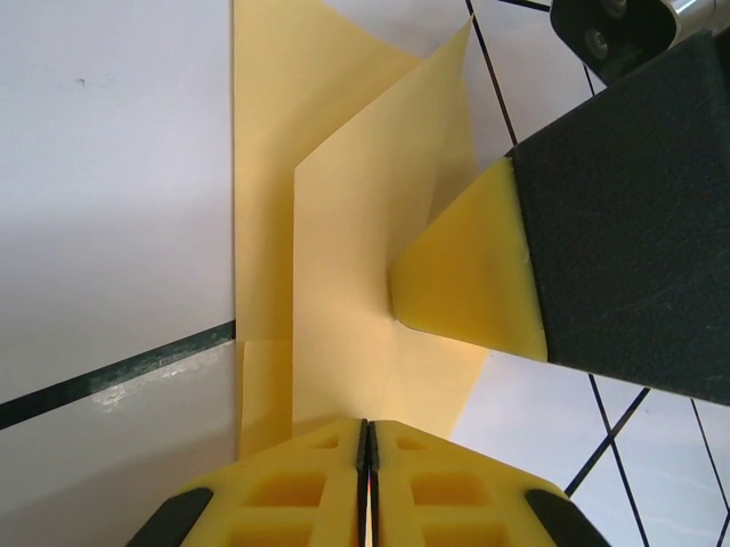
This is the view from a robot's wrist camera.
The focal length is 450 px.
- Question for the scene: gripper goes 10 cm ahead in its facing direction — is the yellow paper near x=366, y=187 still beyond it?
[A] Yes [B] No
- [B]
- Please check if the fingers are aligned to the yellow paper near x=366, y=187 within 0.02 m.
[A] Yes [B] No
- [B]
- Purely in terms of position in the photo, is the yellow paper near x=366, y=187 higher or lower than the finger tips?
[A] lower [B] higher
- [B]
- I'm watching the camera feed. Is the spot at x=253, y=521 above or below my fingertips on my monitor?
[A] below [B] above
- [A]
